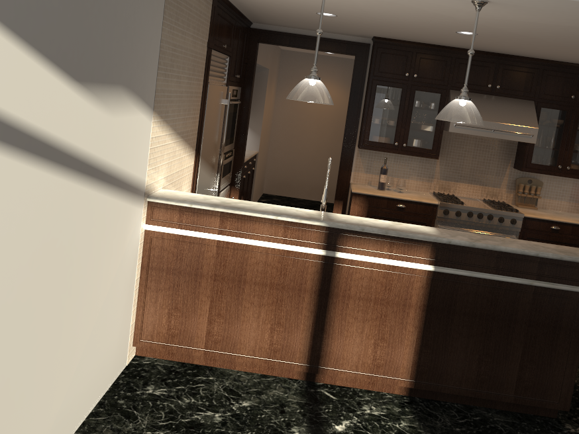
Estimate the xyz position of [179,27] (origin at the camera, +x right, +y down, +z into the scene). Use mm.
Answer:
(-723, -1240, 3758)

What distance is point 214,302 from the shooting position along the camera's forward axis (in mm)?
3817

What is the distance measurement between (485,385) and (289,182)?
7.07m

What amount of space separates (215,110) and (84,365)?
2880 millimetres

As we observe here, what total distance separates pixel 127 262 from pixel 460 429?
2.22m

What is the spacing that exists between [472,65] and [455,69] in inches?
7.4

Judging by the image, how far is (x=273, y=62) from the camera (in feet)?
30.0

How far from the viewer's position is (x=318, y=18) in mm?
5434

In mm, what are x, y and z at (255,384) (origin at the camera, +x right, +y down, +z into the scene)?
(-214, 1055, 3829)

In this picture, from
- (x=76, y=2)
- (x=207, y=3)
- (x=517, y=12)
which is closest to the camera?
(x=76, y=2)

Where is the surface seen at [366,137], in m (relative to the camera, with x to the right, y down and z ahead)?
(0.86, -0.89, 6.50)

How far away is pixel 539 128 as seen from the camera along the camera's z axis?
6.34m

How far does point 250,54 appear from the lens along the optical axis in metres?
6.69

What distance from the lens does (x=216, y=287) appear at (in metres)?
3.80

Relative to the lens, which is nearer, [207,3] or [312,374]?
[312,374]

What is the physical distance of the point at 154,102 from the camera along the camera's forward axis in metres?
3.50

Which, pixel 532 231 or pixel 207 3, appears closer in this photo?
pixel 207 3

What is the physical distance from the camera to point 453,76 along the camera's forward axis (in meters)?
6.29

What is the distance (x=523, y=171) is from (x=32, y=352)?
5793mm

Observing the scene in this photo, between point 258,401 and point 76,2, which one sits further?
point 258,401

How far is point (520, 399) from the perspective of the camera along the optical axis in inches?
149

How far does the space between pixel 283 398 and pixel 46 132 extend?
2226 millimetres

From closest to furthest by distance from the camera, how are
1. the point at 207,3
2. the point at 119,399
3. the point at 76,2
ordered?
1. the point at 76,2
2. the point at 119,399
3. the point at 207,3
